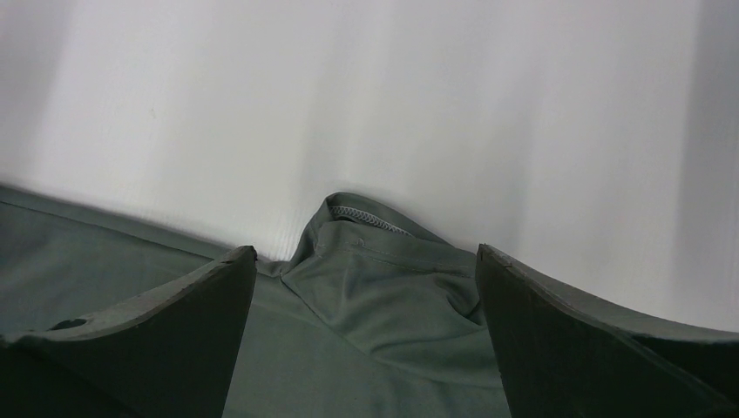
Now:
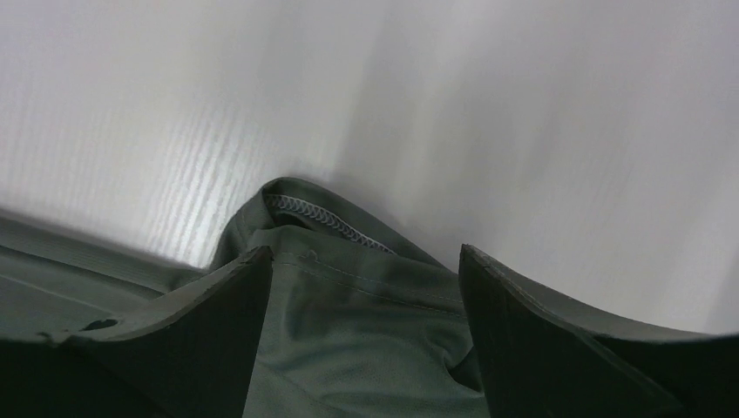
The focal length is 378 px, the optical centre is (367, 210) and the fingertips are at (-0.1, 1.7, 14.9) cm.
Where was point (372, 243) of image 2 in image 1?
[401, 230]
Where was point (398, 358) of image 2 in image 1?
[423, 314]
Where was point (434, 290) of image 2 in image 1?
[446, 261]
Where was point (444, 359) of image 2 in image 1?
[458, 308]
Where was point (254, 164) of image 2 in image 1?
[320, 184]
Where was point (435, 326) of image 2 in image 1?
[451, 285]
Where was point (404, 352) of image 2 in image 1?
[427, 309]
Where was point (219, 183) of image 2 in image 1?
[297, 200]
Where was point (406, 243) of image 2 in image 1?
[425, 231]
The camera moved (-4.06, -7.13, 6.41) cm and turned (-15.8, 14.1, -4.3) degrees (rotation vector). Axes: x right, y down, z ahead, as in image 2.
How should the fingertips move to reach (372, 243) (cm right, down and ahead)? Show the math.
Same point in image 1: (401, 230)
Lens distortion: small
Without the rotation = (401, 230) rotated by (15.8, -14.1, 4.3) degrees = (309, 123)
Shift in y = 123 − 243 = -120 px
Pixels from centre = 123 − 210 = -87 px
Depth = (focal length × move down − pixels from centre × move ahead) / shift = (378 × (-7.13) − (-87) × 6.41) / (-120) = (-2695.14 − (-557.67)) / (-120) = -2137.47 / (-120) = 17.8 cm
Right of the camera = (x − centre x) × depth / focal length = (372 − 367) × 17.8 / 378 = 0.2 cm
Down from the camera = (y − centre y) × depth / focal length = (243 − 210) × 17.8 / 378 = 1.6 cm
Offset = (right, down, depth) − fingertips = (0.2, 1.6, 17.8) − (-0.1, 1.7, 14.9) = (0.3, -0.1, 2.9) cm
If I closed now, would that point be between the fingertips? no
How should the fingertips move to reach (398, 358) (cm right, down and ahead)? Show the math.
Same point in image 1: (423, 314)
Lens distortion: small
Without the rotation = (423, 314) rotated by (15.8, -14.1, 4.3) degrees = (325, 207)
Shift in y = 207 − 358 = -151 px
Pixels from centre = 207 − 210 = -3 px
Depth = (focal length × move down − pixels from centre × move ahead) / shift = (378 × (-7.13) − (-3) × 6.41) / (-151) = (-2695.14 − (-19.23)) / (-151) = -2675.91 / (-151) = 17.7 cm
Right of the camera = (x − centre x) × depth / focal length = (398 − 367) × 17.7 / 378 = 1.5 cm
Down from the camera = (y − centre y) × depth / focal length = (358 − 210) × 17.7 / 378 = 6.9 cm
Offset = (right, down, depth) − fingertips = (1.5, 6.9, 17.7) − (-0.1, 1.7, 14.9) = (1.6, 5.2, 2.8) cm
If I closed now, would that point be between the fingertips? no
